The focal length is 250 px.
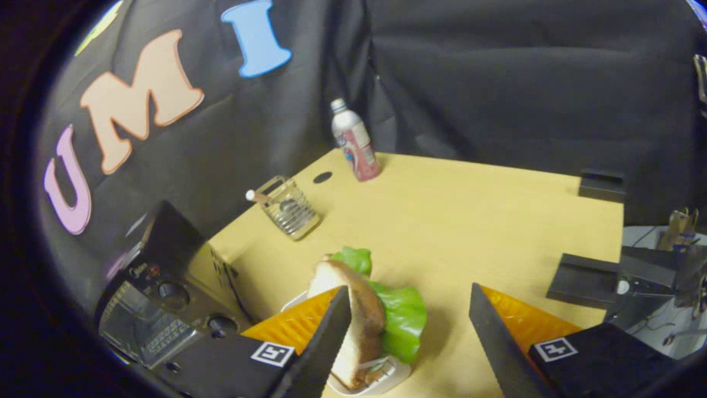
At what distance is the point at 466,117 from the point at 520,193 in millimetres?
550

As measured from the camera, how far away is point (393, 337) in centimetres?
14.2

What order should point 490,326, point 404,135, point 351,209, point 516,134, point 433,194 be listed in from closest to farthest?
point 490,326 < point 433,194 < point 351,209 < point 516,134 < point 404,135

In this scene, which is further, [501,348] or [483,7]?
[483,7]

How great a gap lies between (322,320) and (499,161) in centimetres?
86.7

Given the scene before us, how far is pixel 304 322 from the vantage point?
0.104 meters

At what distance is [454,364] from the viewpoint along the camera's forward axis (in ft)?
0.526

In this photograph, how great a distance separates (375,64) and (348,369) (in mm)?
1047

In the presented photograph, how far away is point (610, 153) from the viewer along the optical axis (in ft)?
1.351

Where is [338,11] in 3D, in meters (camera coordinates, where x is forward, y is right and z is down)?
(0.677, -0.115, -0.773)

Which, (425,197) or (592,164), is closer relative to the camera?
(425,197)

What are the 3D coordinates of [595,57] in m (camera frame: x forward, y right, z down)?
(0.290, 0.555, -0.408)

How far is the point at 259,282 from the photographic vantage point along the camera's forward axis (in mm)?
388

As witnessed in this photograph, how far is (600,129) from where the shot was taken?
0.403 meters

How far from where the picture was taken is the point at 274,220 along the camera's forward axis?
43.7 cm

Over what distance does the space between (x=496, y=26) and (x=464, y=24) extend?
10.1 centimetres

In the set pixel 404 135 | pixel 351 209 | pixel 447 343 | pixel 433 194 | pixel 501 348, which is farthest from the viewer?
pixel 404 135

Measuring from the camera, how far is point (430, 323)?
0.692 feet

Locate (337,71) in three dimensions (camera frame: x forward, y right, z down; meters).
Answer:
(0.765, -0.080, -0.497)

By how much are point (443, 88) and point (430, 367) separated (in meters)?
0.857

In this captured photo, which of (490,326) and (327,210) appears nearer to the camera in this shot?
(490,326)

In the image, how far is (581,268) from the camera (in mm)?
151

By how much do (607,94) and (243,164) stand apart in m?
1.013
